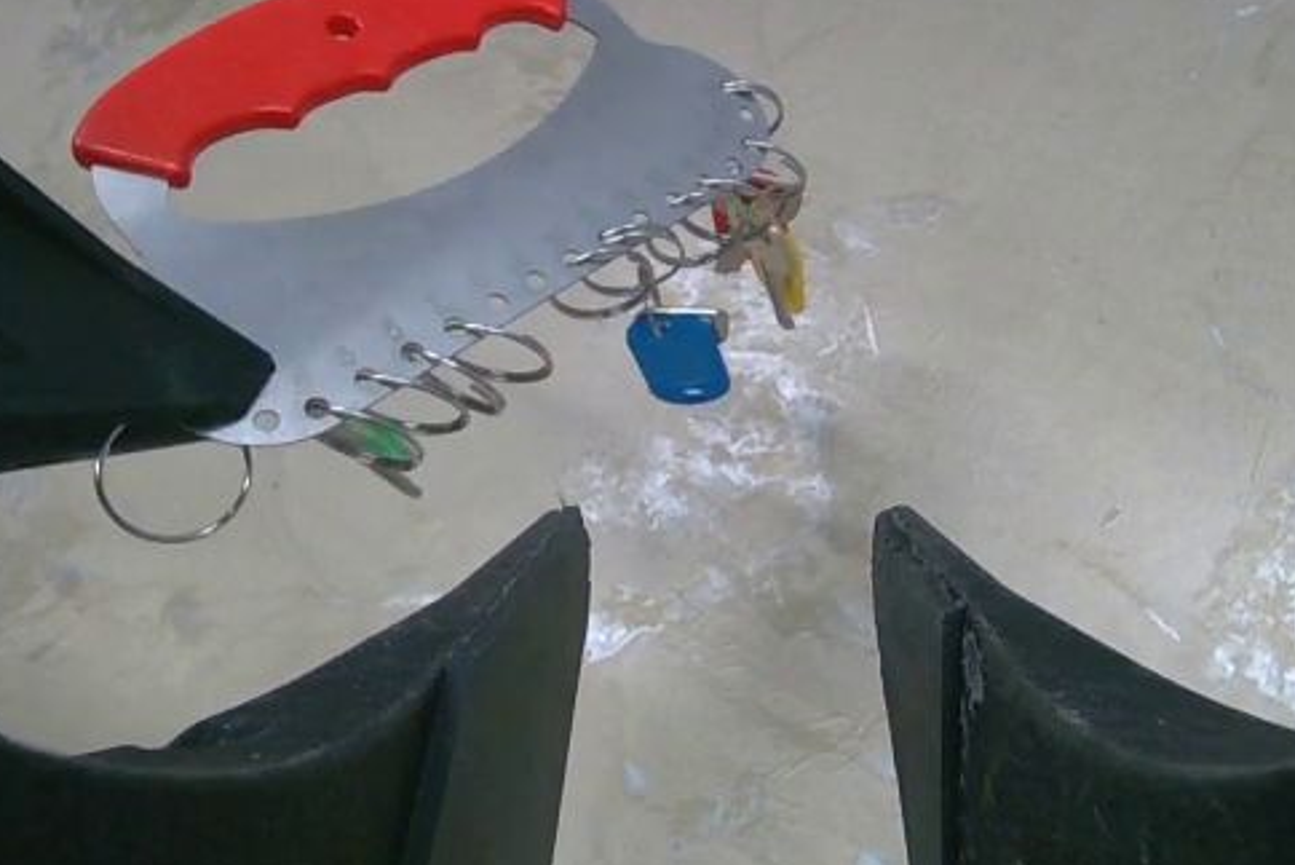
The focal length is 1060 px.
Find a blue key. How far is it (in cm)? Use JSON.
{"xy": [675, 341], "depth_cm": 24.4}
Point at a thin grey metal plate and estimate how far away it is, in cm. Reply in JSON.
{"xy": [330, 290], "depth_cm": 19.2}
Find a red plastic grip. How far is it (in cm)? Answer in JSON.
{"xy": [349, 33], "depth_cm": 22.1}
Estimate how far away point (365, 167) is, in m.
0.454
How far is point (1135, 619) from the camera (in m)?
0.315
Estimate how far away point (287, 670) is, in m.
0.366
